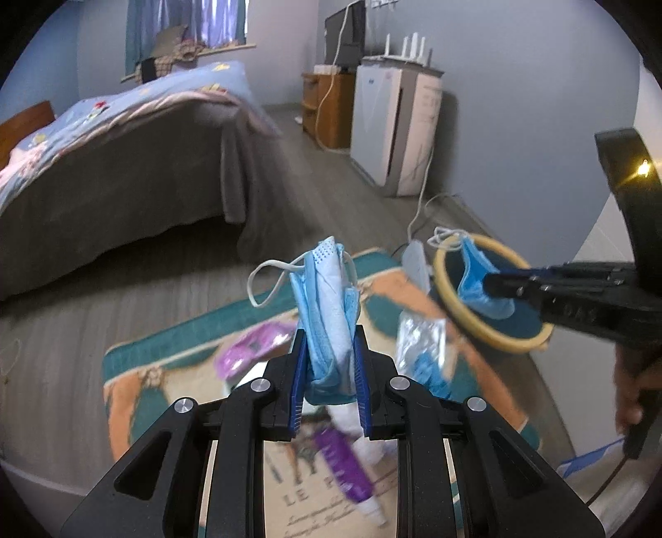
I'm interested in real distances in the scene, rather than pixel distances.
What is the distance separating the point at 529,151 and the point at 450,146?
1.298 feet

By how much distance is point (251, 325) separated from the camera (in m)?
0.32

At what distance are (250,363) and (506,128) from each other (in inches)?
37.48

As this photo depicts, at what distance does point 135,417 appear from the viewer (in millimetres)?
214

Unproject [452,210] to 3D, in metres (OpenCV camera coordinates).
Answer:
(0.516, -0.270, 0.974)

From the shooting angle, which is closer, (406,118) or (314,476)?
(314,476)

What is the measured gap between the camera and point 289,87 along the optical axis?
239.1cm

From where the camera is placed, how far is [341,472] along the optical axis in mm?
195

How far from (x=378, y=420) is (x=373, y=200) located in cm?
103.5

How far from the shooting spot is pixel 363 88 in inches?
35.99

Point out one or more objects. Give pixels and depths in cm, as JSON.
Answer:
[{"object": "purple tube", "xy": [343, 467], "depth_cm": 19.8}]

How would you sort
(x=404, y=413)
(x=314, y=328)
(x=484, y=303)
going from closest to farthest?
(x=404, y=413) < (x=314, y=328) < (x=484, y=303)

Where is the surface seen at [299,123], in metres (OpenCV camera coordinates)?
(-0.277, -1.311, 1.936)

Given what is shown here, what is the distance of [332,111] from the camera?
128.1cm

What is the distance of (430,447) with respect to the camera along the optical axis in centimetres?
4.8

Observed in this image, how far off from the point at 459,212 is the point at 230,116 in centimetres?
90.3

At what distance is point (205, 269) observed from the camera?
711 millimetres

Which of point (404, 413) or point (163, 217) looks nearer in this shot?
point (404, 413)
